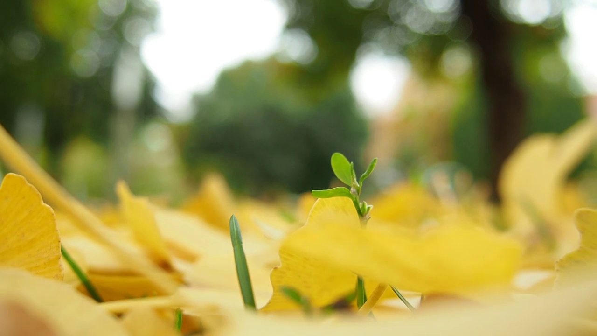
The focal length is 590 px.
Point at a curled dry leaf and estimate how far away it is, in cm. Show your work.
Pixel: (408, 254)
Edges: (285, 240), (517, 267)
Size in the image = √((517 − 285)² + (267 − 240)²) = 234 px
Real size ≈ 5.6 cm
Distance from the camera = focal length × real size / size in the image = 590 × 5.6 / 234 = 14.1 cm
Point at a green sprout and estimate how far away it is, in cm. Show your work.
Pixel: (360, 206)
Edges: (341, 153), (366, 301)
Size in the image = √((366 − 341)² + (301 − 153)²) = 150 px
Real size ≈ 4.9 cm
Distance from the camera = focal length × real size / size in the image = 590 × 4.9 / 150 = 19.3 cm
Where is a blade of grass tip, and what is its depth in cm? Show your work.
Pixel: (242, 263)
Edges: (232, 216), (250, 308)
Size in the image = √((250 − 232)² + (308 − 216)²) = 94 px
Real size ≈ 3.0 cm
Distance from the camera = focal length × real size / size in the image = 590 × 3.0 / 94 = 18.8 cm
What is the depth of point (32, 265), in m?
0.180
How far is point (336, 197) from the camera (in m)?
0.188
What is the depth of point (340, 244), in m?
0.137
